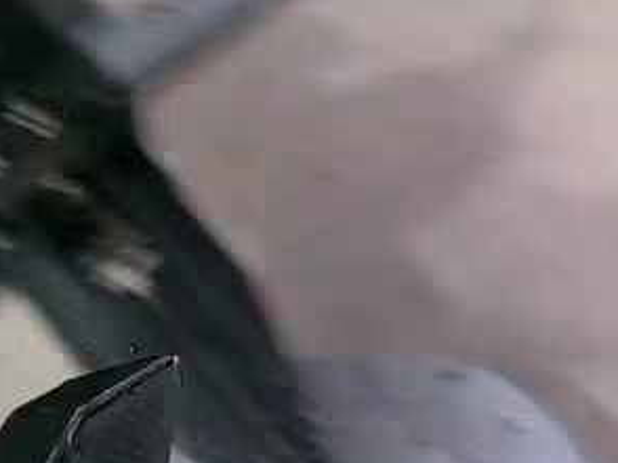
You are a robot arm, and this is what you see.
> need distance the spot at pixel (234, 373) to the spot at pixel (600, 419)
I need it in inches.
Roughly 3.1in
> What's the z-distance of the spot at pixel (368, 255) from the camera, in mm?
Roughly 218mm
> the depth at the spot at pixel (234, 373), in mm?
Roughly 139mm
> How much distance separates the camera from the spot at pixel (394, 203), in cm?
Roughly 22.7cm
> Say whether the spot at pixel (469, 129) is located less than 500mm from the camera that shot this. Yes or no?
Yes
